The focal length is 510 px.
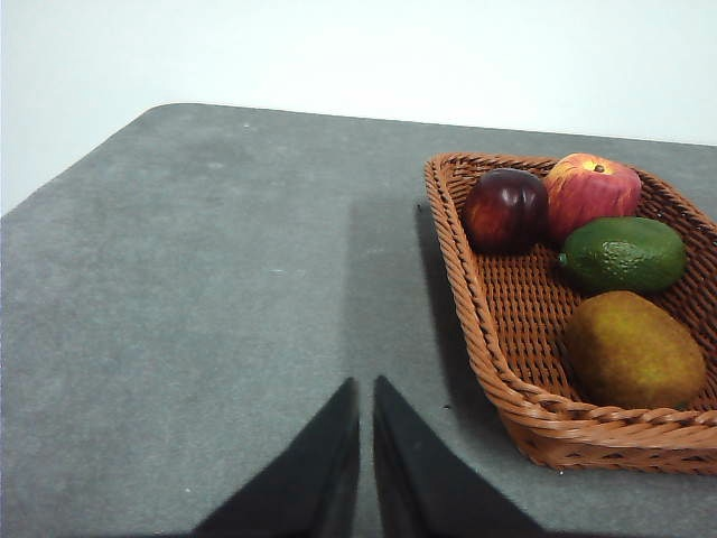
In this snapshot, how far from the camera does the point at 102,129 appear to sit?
2.341 feet

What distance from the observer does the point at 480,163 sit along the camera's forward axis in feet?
1.410

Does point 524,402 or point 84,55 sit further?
point 84,55

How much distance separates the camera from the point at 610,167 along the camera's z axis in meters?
0.383

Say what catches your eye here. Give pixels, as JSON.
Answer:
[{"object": "brown woven wicker basket", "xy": [493, 325]}]

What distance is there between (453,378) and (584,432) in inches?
4.01

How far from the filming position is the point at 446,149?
0.631 metres

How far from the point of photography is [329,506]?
3.22 inches

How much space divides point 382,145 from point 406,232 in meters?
0.222

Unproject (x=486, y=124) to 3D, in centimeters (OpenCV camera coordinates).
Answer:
(17.0, -20.6, 72.5)

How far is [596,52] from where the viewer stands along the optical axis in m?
0.671

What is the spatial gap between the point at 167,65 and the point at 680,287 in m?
0.639

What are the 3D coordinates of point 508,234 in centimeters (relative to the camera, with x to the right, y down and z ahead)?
(10.3, -2.6, 37.3)

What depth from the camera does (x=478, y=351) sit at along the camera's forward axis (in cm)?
22.5

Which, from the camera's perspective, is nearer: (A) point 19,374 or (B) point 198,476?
(B) point 198,476

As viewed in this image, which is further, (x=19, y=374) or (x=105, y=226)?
(x=105, y=226)

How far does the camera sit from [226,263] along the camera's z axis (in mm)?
376

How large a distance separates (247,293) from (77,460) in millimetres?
145
